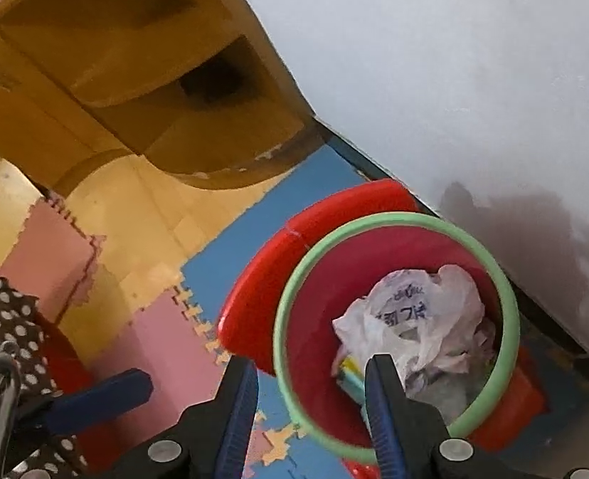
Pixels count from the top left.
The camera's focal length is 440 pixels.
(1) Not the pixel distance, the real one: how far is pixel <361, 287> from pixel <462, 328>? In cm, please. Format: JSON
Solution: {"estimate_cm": 13.6}
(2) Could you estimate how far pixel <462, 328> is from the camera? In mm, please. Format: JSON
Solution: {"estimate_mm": 421}
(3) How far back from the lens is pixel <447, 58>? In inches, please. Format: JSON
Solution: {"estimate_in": 15.5}
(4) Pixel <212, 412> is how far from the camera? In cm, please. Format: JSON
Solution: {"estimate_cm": 9.5}
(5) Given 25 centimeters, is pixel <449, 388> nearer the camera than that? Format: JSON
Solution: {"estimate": false}
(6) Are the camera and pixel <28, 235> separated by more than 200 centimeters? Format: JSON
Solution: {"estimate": false}
